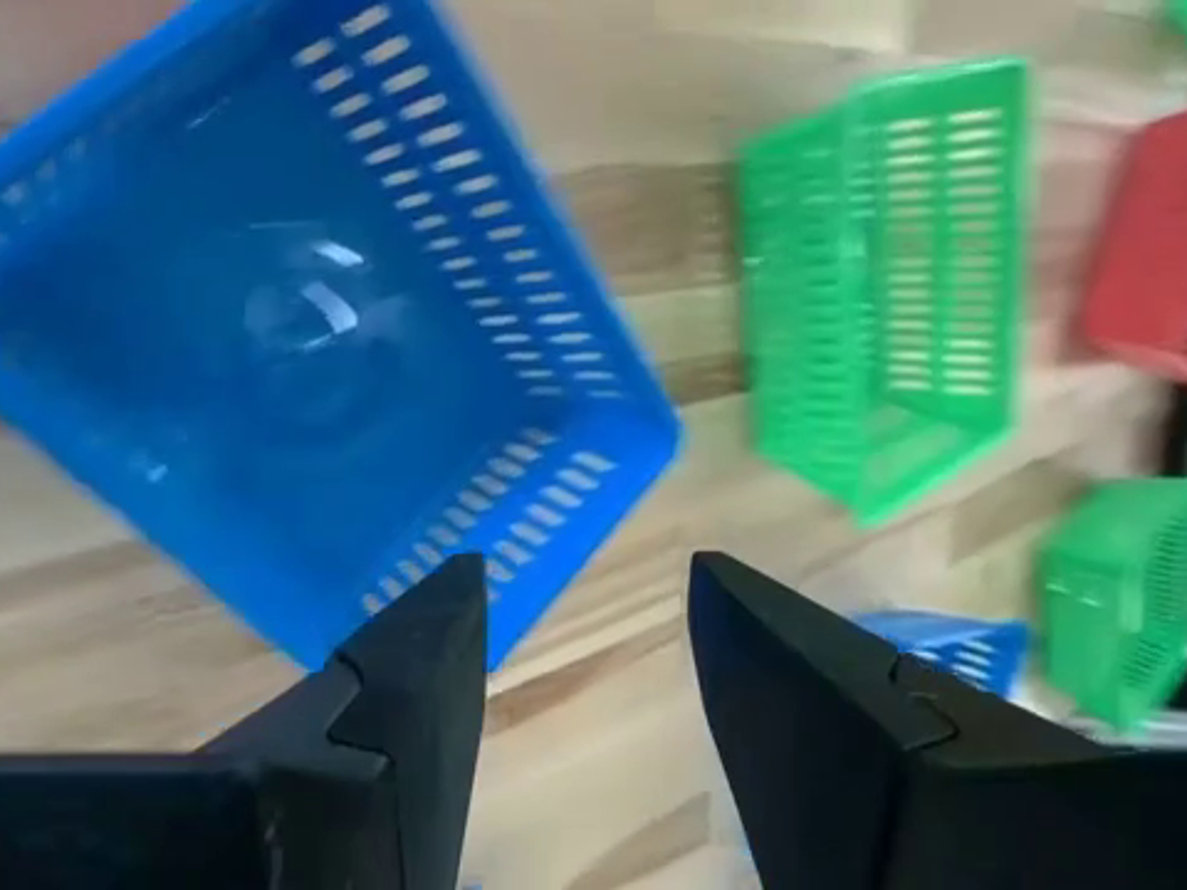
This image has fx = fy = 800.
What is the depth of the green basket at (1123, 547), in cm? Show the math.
Physical size ≈ 16.3 cm
Edges: (1114, 725), (1125, 480)
Size in the image = √((1125 − 1114)² + (725 − 480)²) = 245 px
Depth = focal length × physical size / size in the image = 800 × 16.3 / 245 = 53.2 cm
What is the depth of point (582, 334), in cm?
21.7
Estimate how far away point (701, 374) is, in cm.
31.2
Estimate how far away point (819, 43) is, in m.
0.309
